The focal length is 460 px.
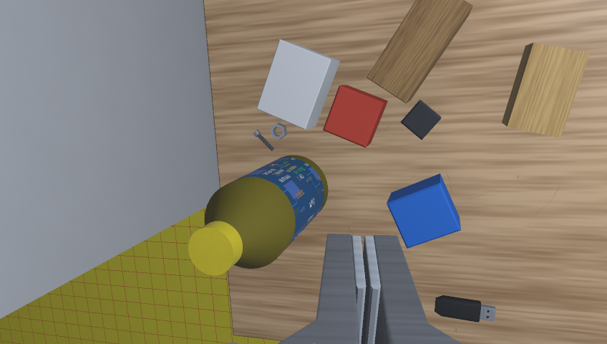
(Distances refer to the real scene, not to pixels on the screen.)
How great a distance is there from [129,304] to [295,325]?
1003 millimetres

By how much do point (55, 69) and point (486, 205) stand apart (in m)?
0.60

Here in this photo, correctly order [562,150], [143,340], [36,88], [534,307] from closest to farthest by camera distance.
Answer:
[562,150] < [534,307] < [36,88] < [143,340]

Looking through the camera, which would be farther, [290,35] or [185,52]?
[185,52]

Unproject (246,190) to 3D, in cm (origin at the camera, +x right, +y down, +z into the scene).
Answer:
(-3.8, 1.3, 30.4)

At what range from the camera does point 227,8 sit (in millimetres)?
411

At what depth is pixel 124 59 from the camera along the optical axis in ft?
2.58

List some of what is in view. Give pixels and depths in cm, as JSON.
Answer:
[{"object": "nut", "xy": [274, 132], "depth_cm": 41.7}, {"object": "bottle", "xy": [258, 216], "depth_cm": 29.4}, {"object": "block", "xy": [421, 120], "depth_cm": 36.0}, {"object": "box", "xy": [297, 84], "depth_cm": 37.0}]

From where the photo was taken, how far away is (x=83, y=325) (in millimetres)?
1366

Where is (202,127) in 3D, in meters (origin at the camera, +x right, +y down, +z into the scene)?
(-0.233, -0.101, 1.045)

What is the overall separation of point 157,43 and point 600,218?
0.79m

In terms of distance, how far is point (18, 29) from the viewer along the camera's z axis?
0.59m

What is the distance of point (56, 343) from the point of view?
141.4cm

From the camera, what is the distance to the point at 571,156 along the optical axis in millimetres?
354

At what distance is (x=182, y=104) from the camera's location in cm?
96.6

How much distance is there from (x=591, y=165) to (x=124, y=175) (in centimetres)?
69.0

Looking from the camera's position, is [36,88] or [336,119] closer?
[336,119]

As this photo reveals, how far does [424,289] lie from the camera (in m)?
0.41
